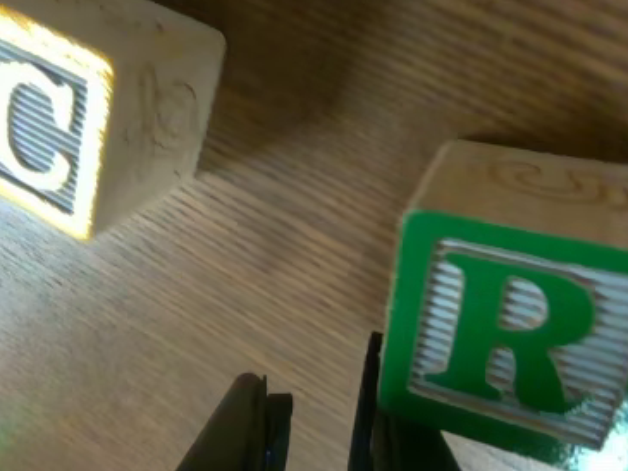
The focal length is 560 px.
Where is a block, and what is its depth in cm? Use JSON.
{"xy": [551, 282], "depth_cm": 6.1}
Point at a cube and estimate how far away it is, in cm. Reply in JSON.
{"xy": [83, 76], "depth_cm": 7.3}
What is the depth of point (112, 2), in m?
0.090
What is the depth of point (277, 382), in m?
0.121
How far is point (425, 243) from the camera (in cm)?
6.4
